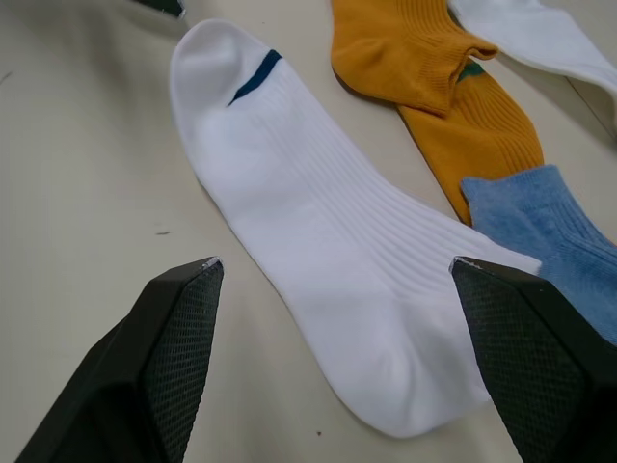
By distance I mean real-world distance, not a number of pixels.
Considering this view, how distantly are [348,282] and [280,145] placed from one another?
79mm

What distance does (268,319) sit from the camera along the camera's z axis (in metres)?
0.156

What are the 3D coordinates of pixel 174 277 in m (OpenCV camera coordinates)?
(-0.029, 0.010, 0.080)

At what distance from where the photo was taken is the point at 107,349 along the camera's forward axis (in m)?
0.062

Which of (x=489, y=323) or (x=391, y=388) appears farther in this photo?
(x=391, y=388)

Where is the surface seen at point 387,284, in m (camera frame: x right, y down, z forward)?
(0.036, 0.025, 0.172)

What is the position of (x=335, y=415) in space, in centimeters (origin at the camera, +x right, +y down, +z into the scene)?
(1.0, 7.2, 14.5)

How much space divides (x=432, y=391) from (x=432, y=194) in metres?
0.098

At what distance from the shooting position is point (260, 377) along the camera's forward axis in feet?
0.480

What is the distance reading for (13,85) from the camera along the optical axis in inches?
7.10

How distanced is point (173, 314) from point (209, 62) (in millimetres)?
181

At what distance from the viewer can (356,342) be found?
0.519 feet

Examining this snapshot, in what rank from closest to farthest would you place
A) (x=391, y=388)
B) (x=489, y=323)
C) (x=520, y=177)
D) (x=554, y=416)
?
(x=554, y=416) < (x=489, y=323) < (x=391, y=388) < (x=520, y=177)

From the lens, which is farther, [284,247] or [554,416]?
[284,247]

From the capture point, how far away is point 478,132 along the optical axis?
0.680ft

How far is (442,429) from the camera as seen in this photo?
147 millimetres

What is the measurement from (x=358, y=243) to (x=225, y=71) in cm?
12.1

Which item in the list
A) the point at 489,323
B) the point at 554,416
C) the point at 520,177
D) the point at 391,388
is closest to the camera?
the point at 554,416

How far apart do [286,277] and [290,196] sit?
0.041m

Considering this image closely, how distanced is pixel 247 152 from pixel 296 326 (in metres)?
0.089

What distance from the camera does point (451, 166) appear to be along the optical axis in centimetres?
20.4

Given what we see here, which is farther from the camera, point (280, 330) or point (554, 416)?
point (280, 330)

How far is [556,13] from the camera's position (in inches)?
11.42
